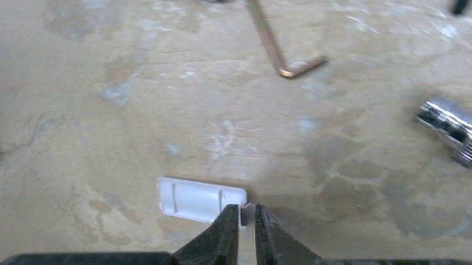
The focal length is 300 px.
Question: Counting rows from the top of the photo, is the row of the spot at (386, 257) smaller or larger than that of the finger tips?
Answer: larger

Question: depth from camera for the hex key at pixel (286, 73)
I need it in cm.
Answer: about 13.6 centimetres

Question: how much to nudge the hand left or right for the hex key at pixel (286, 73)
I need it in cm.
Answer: 1.8 centimetres right

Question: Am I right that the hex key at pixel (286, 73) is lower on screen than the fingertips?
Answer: no

